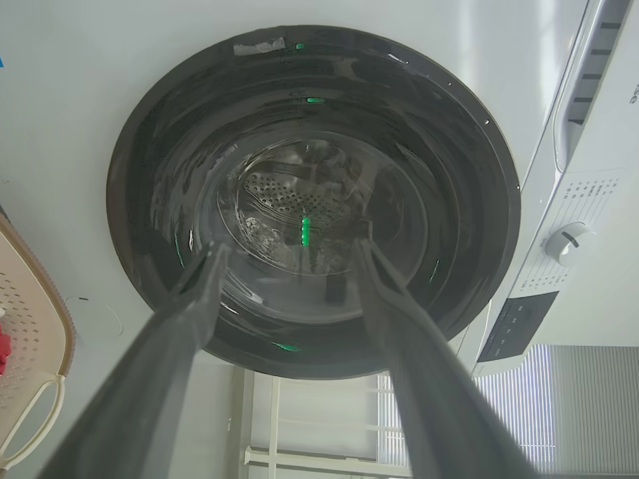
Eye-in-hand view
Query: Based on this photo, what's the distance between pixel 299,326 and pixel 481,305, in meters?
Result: Approximately 0.256m.
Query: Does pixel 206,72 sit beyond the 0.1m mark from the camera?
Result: Yes.
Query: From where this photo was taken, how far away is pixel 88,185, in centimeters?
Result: Depth: 40.8cm.
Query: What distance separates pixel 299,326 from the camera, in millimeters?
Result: I'd say 512mm.
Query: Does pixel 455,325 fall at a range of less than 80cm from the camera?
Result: Yes.
